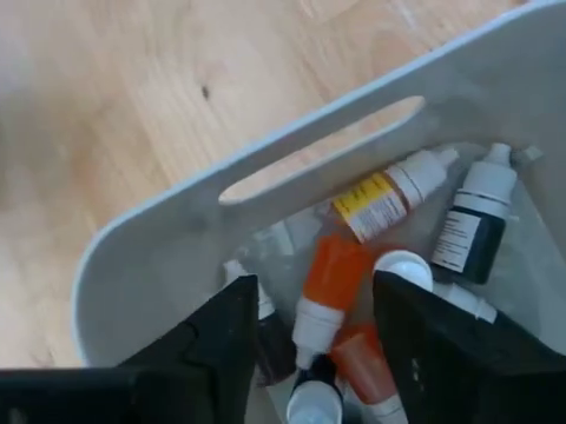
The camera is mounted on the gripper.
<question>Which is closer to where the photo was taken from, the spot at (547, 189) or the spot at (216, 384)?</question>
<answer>The spot at (216, 384)</answer>
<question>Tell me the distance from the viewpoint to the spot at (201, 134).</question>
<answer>17.4 cm</answer>
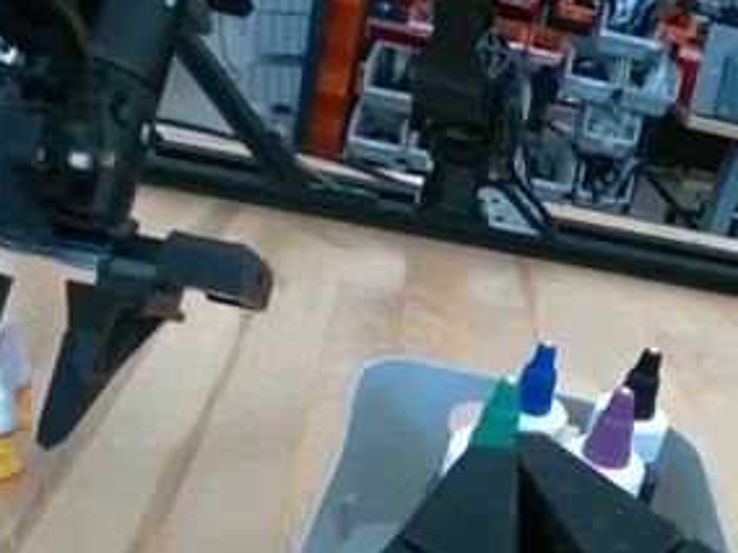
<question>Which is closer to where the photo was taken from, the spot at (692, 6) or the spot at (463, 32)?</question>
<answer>The spot at (463, 32)</answer>
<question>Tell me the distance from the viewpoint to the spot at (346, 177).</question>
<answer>77.5 cm</answer>
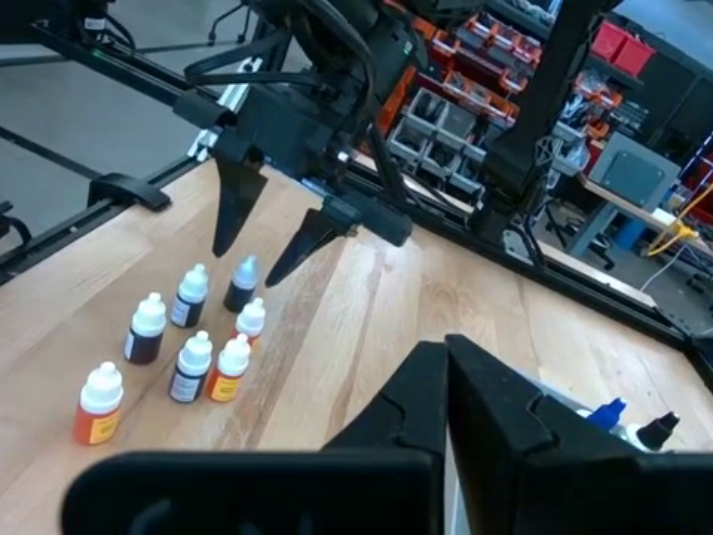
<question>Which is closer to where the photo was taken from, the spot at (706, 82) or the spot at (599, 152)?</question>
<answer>The spot at (599, 152)</answer>
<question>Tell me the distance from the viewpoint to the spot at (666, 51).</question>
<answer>382.1 cm</answer>
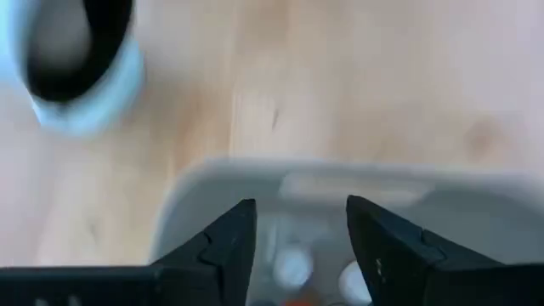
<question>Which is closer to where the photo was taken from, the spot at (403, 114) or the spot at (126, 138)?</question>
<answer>The spot at (403, 114)</answer>
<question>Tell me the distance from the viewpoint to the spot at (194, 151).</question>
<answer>21.1 cm</answer>
